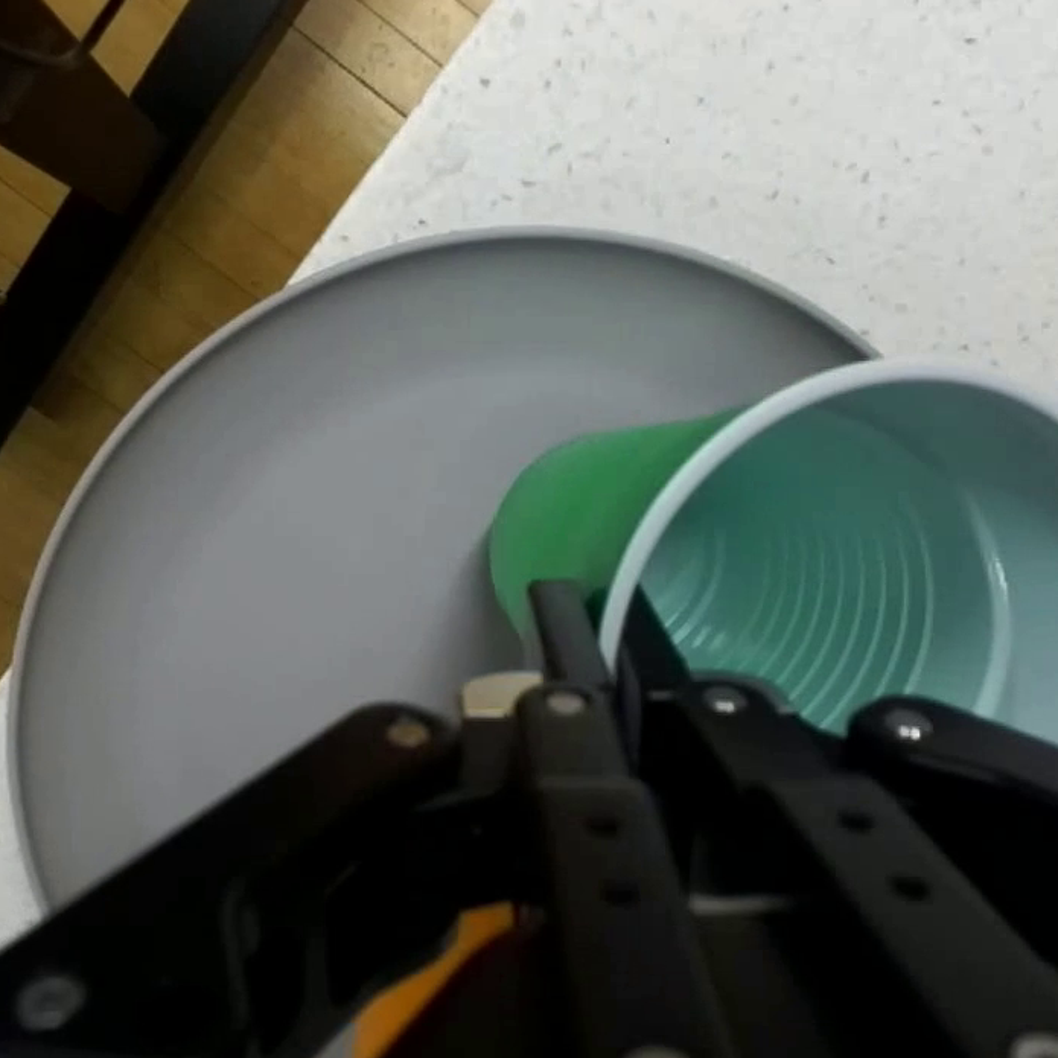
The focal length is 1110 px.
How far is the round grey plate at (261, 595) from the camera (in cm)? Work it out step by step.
Actual size: about 21.1 cm
Edge pixels: (11, 731), (726, 265)
Apparent size = sqrt((726 - 11)^2 + (731 - 265)^2) = 853 px
Depth = focal length * actual size / apparent size = 1110 * 21.1 / 853 = 27.5 cm
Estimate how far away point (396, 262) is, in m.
0.269
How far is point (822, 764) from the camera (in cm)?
11.4
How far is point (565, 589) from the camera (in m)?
0.163
